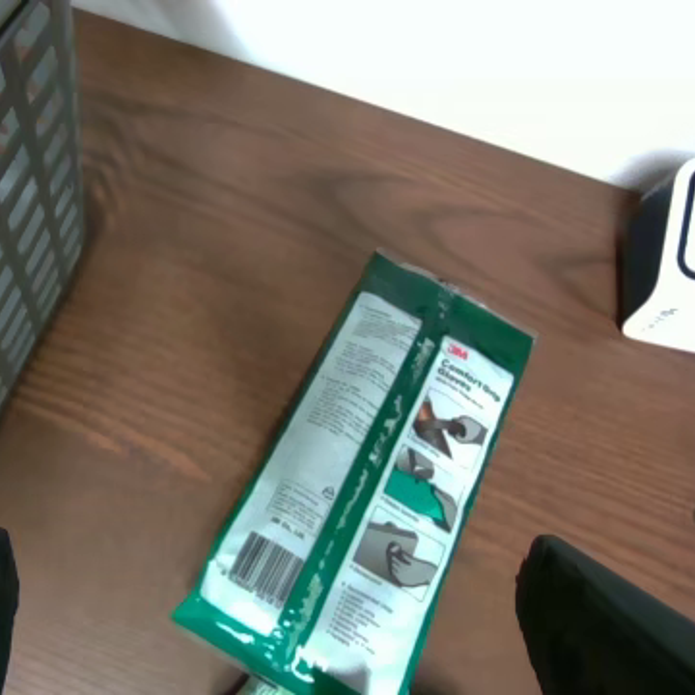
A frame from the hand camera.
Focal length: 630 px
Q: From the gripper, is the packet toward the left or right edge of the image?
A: Right.
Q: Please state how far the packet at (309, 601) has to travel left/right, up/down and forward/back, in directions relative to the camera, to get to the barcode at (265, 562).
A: Left by 1.0 inches, up by 0.8 inches and forward by 0.2 inches.
